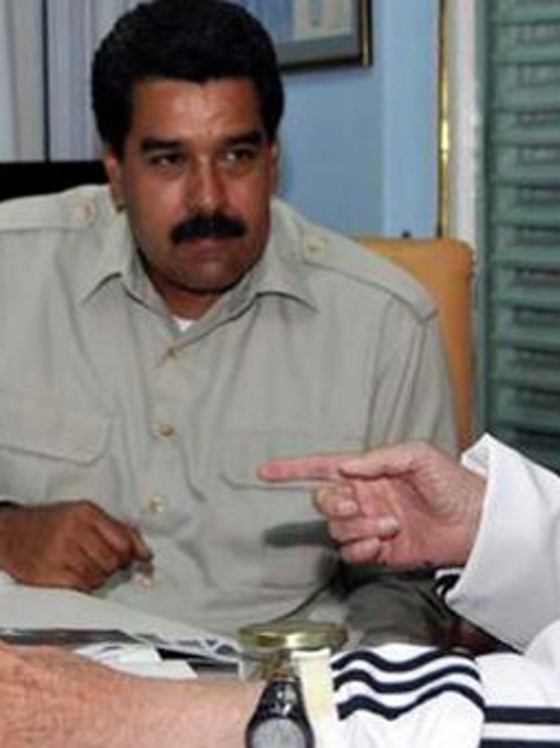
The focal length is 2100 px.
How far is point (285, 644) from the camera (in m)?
1.765
